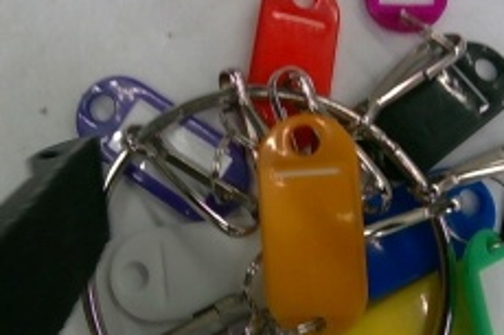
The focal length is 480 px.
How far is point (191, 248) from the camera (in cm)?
11.5
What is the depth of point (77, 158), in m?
0.084
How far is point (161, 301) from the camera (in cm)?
11.3
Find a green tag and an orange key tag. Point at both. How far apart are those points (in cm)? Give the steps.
Green tag: pixel (500, 312), depth ≈ 10.7 cm
Orange key tag: pixel (307, 180), depth ≈ 10.1 cm
Gap across the image ≈ 5.3 cm
Depth gap = 10.7 - 10.1 = 0.6 cm
Distance = √(gap across the image² + depth gap²) = √(5.3² + 0.6²) = 5.3 cm
